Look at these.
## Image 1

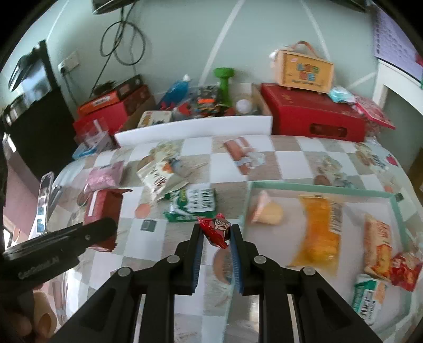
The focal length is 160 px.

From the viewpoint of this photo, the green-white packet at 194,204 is 21.9 centimeters away.
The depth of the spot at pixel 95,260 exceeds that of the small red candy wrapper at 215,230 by 7.8 centimeters.
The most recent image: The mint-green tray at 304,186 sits 21.5 centimeters from the camera.
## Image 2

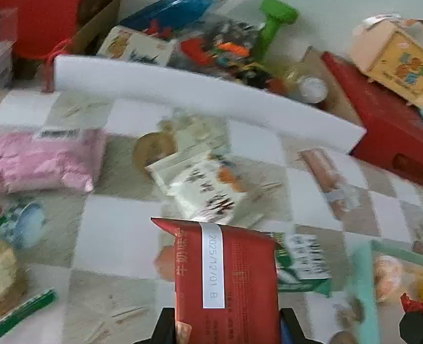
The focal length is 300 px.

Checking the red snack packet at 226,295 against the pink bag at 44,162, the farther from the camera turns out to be the pink bag.
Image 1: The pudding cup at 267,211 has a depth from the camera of 19.2 centimeters.
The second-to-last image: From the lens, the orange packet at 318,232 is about 15.2 centimeters away.
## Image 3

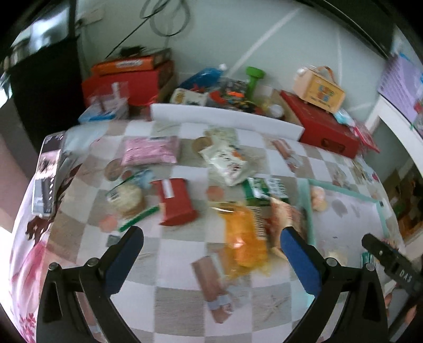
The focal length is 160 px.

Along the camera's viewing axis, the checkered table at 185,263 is 18.9 centimeters out.
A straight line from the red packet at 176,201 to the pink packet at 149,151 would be 10.2 centimeters long.
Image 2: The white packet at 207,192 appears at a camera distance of 24.3 centimeters.
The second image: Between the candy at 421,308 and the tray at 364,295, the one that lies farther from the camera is the tray.
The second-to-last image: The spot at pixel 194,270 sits 10.8 centimeters from the camera.
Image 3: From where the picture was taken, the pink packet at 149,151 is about 25.3 centimeters away.
